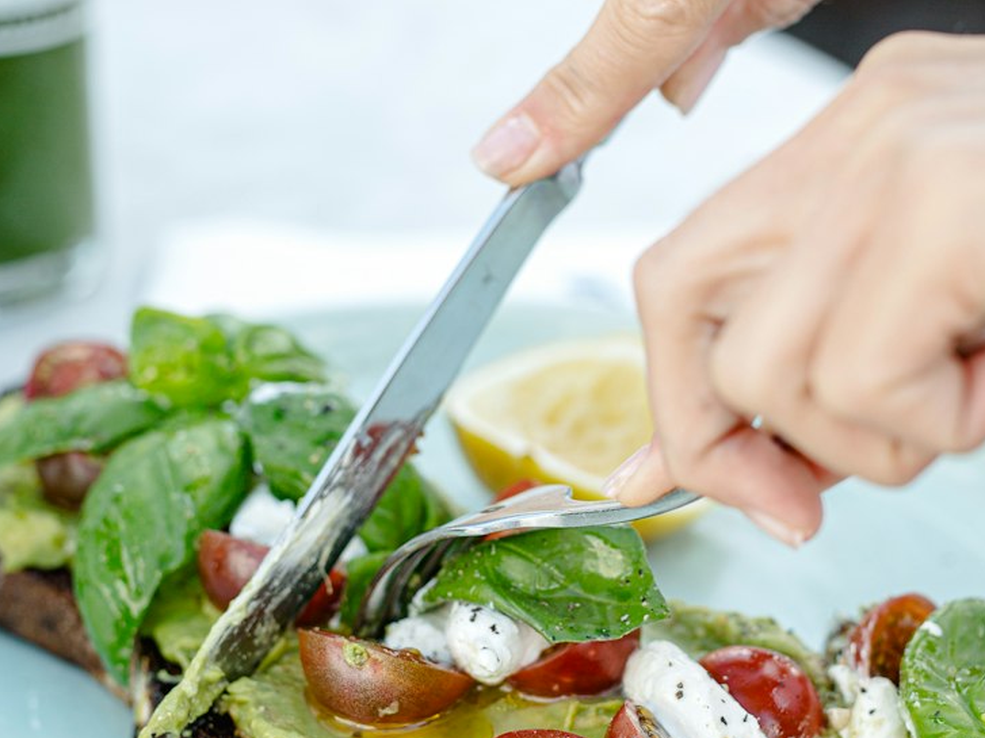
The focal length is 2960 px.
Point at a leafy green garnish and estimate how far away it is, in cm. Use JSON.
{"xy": [153, 523], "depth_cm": 58.3}
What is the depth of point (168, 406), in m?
0.62
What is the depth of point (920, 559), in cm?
66.5
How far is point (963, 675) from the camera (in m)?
0.55
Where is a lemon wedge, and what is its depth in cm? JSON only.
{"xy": [560, 417], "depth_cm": 69.6}
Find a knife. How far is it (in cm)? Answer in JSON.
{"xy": [362, 459], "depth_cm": 58.7}
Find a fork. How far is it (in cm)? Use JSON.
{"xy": [611, 512], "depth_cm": 55.9}
